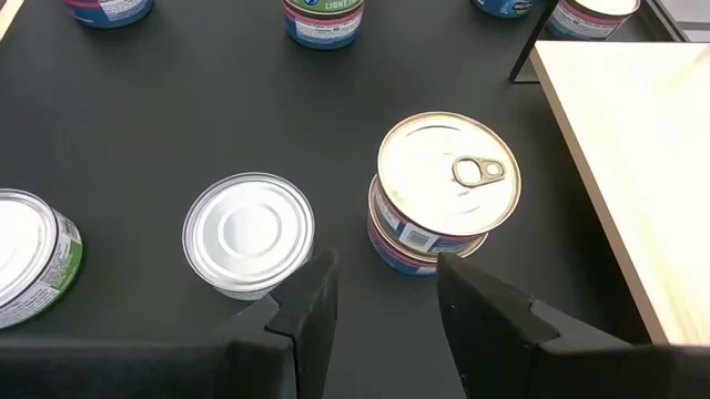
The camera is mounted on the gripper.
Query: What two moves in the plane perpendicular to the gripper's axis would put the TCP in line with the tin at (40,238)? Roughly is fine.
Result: 21 cm to the left / 4 cm down
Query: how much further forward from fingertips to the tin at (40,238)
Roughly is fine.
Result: about 10 cm
